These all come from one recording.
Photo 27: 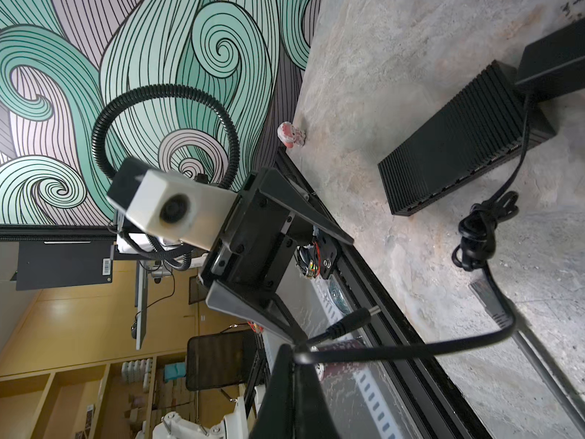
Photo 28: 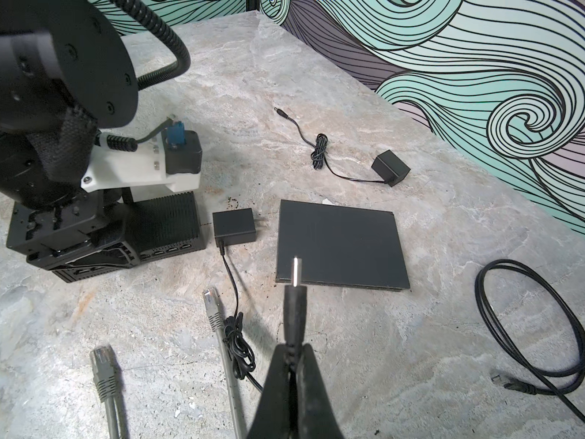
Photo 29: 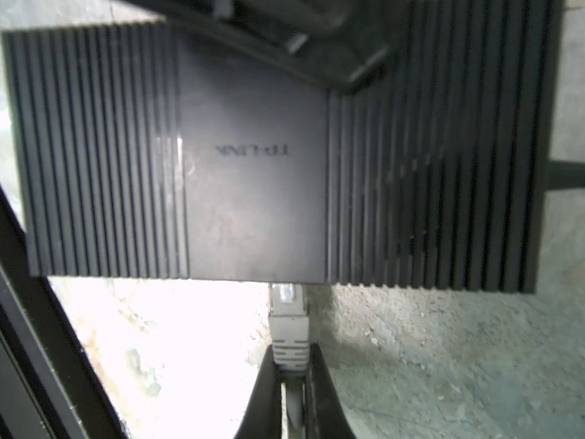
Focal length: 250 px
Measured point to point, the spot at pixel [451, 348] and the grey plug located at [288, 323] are 0.063m apart.
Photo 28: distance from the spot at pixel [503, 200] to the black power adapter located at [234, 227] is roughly 0.461m
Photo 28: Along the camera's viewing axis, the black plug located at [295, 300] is 0.089m out.
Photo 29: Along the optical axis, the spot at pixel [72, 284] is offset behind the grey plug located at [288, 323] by 0.030m.
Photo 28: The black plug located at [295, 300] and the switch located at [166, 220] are 0.248m apart.
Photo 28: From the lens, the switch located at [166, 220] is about 0.286m away.
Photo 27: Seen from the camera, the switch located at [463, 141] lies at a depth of 0.214m.
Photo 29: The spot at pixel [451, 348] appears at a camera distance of 0.091m.
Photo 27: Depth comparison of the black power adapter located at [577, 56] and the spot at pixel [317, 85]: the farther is the spot at pixel [317, 85].
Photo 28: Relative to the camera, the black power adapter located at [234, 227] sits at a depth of 0.296m.
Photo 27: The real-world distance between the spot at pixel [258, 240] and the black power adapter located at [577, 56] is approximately 0.242m.
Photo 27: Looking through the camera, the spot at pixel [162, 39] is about 0.512m away.
